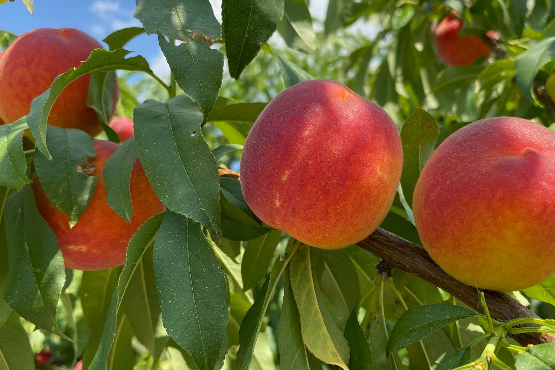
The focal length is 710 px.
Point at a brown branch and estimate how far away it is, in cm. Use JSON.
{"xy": [441, 279], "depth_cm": 31.8}
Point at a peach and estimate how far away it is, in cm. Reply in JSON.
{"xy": [502, 203], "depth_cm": 27.9}
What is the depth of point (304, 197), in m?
0.295
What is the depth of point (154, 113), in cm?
32.1
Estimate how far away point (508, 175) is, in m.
0.282
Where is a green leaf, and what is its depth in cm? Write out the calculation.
Location: (33, 263)
Endpoints: (22, 189), (46, 330)
Size in pixels = √((46 − 22)² + (330 − 189)²) = 143 px
Physical size ≈ 6.5 cm
Depth = focal length × physical size / size in pixels = 710 × 6.5 / 143 = 32.3 cm
